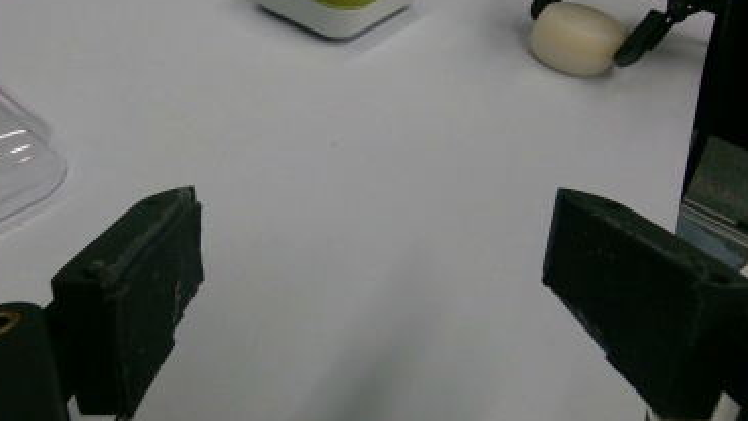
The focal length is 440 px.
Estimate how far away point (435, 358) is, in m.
0.17
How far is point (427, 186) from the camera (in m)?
0.24
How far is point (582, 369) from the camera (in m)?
0.18
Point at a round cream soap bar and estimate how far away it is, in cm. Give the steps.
Pixel: (576, 35)
Edge pixels: (537, 20), (611, 57)
Size in the image = √((611 - 537)² + (57 - 20)²) = 83 px
Physical size ≈ 6.2 cm
Distance from the camera = focal length × physical size / size in the image = 440 × 6.2 / 83 = 32.9 cm
